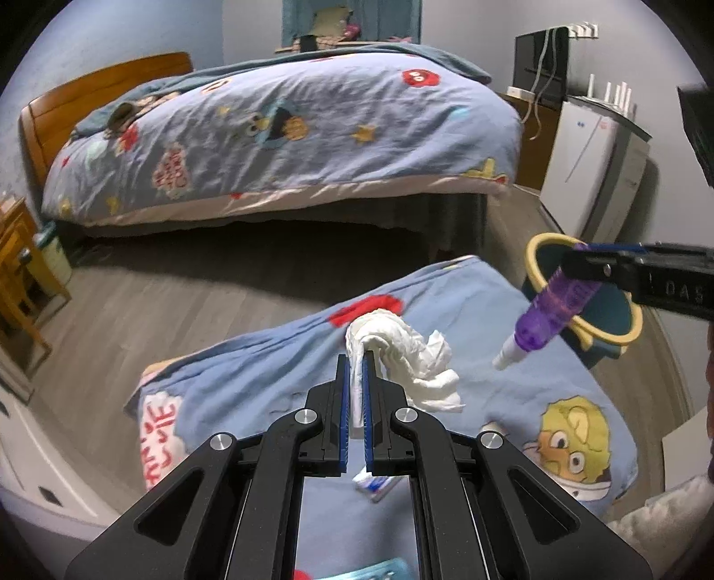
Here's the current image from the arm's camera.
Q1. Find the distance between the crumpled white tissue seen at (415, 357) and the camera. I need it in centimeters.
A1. 13.6

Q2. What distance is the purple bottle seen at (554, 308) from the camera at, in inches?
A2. 6.2

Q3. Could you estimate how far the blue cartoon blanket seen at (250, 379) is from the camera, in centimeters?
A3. 25.8

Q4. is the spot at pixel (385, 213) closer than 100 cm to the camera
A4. yes

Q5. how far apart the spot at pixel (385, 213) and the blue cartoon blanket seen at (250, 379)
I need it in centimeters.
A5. 44.8

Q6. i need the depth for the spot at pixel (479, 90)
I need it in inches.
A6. 15.3

